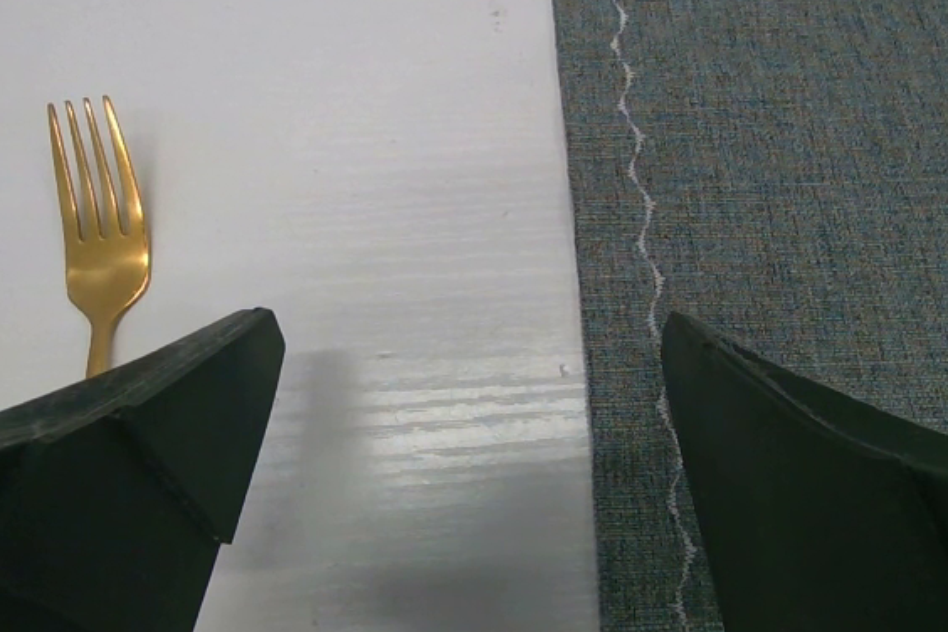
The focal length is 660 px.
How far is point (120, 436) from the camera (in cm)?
8.9
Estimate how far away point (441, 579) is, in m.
0.16
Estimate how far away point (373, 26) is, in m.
0.22
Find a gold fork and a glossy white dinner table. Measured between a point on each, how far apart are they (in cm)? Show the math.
Gold fork: at (103, 236), depth ≈ 18.9 cm
Glossy white dinner table: at (363, 91), depth ≈ 20.8 cm
Difference across the image ≈ 8.6 cm
Depth difference = 20.8 - 18.9 = 1.9 cm
Straight-line distance = sqrt(difference across the image^2 + depth difference^2) = sqrt(8.6^2 + 1.9^2) = 8.8 cm
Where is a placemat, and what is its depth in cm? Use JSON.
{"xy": [817, 91], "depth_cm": 20.4}
